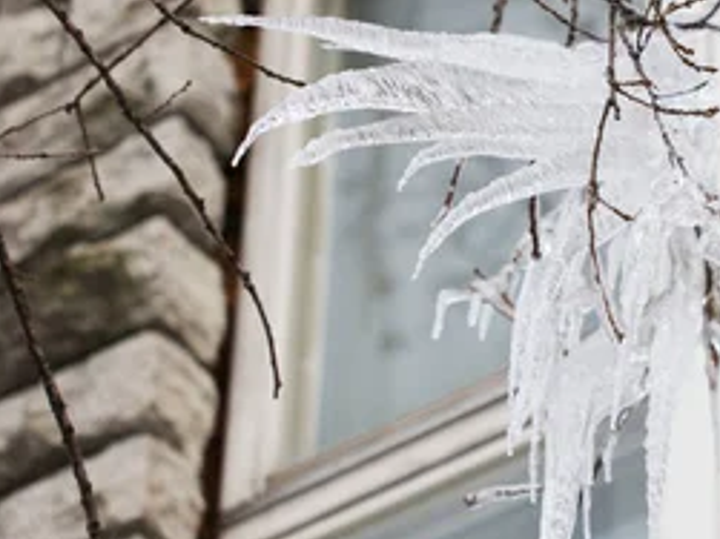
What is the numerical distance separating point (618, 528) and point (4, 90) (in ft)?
4.72

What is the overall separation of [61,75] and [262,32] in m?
0.33

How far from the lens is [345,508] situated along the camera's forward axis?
3.83 m

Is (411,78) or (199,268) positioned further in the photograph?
(199,268)

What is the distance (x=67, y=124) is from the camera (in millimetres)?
4365

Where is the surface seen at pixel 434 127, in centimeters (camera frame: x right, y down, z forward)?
(8, -15, 288)

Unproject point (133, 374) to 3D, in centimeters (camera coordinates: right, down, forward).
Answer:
(-32, 15, 398)

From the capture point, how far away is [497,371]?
3.85 meters

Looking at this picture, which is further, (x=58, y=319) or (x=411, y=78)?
(x=58, y=319)

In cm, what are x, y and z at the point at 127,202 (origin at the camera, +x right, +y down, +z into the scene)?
(-35, -10, 417)

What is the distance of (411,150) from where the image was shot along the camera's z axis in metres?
4.31

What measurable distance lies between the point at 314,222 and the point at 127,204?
1.01 feet

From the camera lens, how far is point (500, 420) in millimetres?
3740

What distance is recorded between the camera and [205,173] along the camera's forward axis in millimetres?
4278

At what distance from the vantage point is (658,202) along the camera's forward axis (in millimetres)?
2881

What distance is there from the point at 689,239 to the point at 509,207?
3.80 ft

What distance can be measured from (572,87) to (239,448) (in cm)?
128

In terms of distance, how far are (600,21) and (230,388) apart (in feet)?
2.51

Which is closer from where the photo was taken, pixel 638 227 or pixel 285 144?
pixel 638 227

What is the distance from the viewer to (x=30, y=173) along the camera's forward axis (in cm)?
435

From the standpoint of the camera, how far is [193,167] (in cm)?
426
